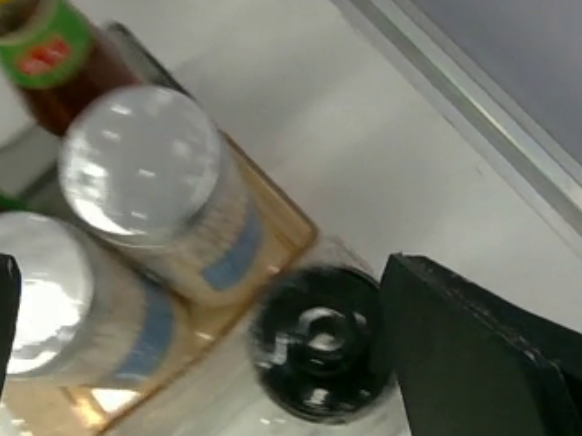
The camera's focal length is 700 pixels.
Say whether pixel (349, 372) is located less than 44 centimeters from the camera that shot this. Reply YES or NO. YES
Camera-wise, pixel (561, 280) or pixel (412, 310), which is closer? pixel (412, 310)
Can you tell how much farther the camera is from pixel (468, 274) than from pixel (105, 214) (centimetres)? 13.6
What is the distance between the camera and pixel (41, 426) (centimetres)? 30.7
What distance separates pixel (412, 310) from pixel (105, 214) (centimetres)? 13.2
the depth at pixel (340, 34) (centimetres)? 41.2
